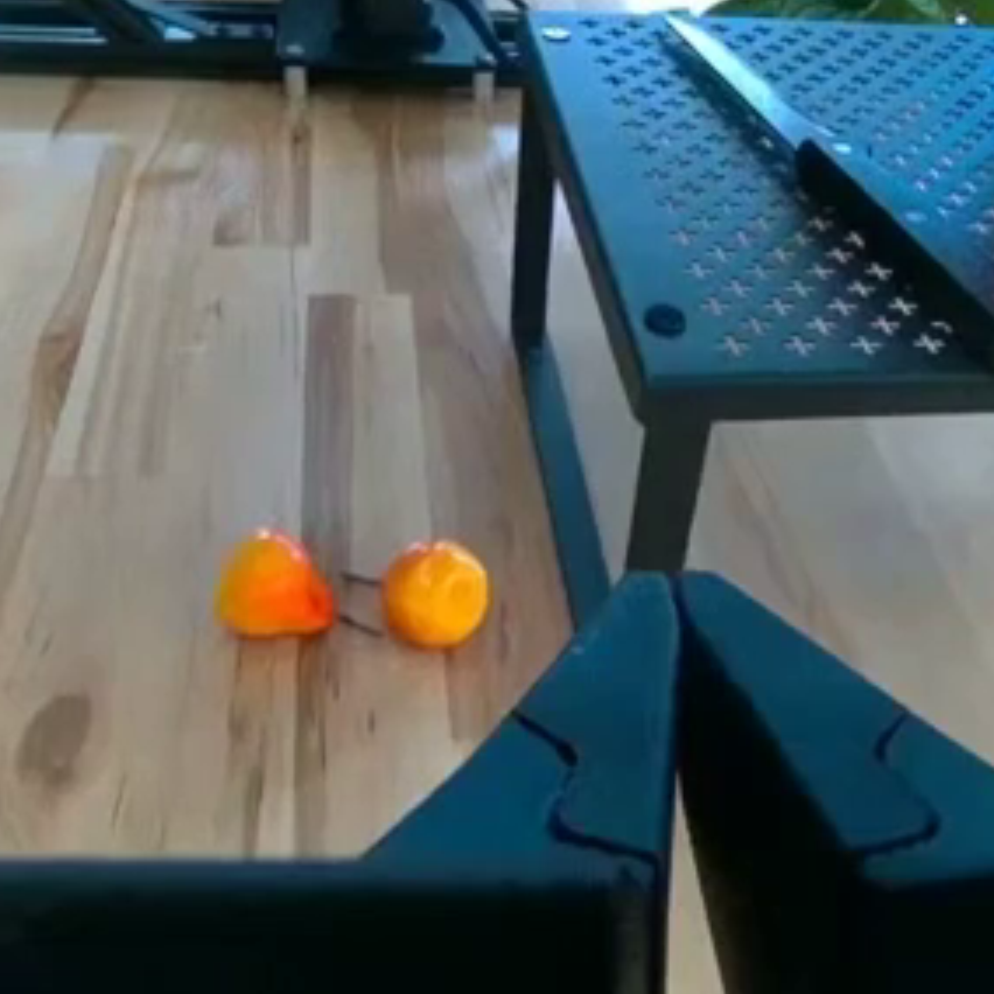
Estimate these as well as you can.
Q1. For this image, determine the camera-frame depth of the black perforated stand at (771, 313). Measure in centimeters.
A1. 27.0 cm.

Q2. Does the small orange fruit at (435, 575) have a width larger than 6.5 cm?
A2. No.

